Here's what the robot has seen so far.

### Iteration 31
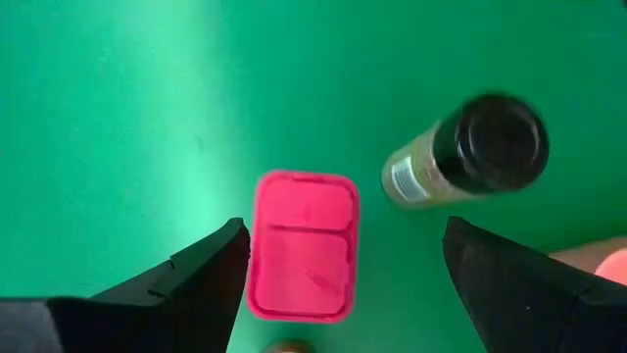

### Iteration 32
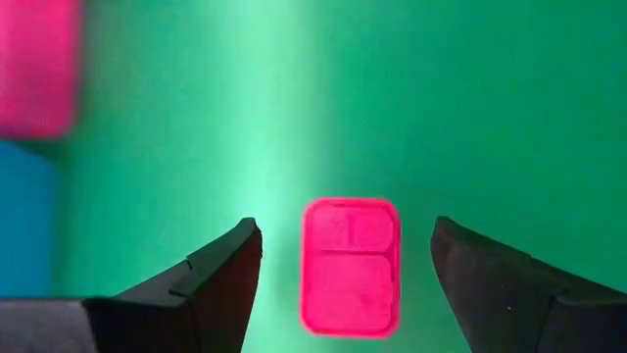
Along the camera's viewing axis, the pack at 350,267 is 152 millimetres out.
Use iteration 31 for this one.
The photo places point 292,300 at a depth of 135 millimetres.
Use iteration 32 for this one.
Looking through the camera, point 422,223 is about 238 millimetres away.
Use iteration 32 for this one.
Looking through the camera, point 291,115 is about 256 millimetres away.
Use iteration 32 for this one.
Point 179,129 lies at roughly 258 millimetres from the camera.
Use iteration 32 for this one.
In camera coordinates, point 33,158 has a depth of 231 millimetres.
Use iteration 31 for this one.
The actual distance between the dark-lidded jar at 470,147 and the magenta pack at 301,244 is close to 83 millimetres.
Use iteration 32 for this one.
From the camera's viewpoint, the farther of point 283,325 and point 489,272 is point 283,325.
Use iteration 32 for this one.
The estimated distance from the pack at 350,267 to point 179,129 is 185 millimetres.
